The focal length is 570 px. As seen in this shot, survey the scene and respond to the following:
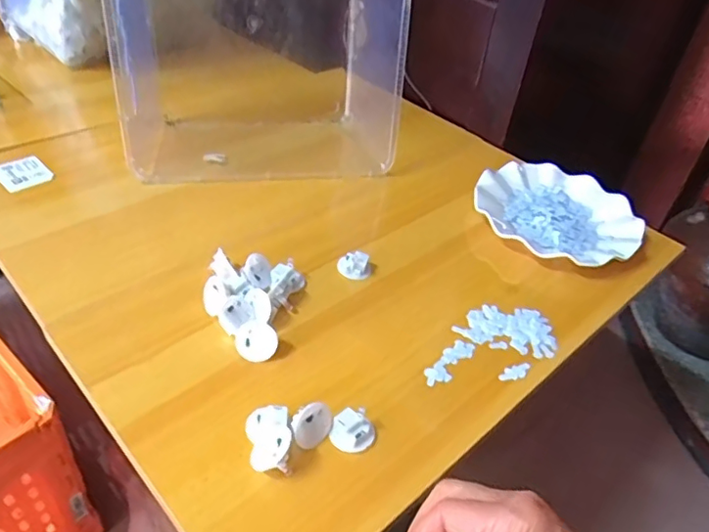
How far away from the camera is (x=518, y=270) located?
60.9 centimetres

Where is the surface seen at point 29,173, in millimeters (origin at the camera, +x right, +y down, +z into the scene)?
(-363, -103, 638)

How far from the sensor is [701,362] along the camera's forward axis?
113.8 cm

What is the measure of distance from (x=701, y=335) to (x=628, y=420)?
0.745 feet

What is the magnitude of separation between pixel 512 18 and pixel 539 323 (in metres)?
0.43

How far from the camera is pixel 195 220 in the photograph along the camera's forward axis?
0.62 meters

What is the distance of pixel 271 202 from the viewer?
2.149 ft

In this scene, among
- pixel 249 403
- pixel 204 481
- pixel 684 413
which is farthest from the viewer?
pixel 684 413

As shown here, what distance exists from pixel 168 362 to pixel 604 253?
0.44 metres

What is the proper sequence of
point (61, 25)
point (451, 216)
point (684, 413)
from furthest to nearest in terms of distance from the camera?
point (684, 413)
point (61, 25)
point (451, 216)

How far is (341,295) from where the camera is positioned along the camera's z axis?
0.54m

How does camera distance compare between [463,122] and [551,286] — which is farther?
[463,122]

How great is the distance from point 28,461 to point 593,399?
3.031 feet

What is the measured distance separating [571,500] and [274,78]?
0.84 metres

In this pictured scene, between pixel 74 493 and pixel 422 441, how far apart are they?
527mm

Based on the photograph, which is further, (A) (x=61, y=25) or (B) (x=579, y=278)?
(A) (x=61, y=25)

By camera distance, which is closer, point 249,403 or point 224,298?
point 249,403

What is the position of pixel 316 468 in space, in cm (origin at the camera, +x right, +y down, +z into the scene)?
(-2.6, 14.1, 39.6)

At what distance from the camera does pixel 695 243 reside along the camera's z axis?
1.02 m

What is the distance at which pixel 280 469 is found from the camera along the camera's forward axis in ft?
1.27

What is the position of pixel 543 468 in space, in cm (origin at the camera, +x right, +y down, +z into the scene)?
(31.7, 34.0, 95.5)

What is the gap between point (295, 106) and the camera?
978 mm

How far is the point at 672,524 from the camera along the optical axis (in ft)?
3.06
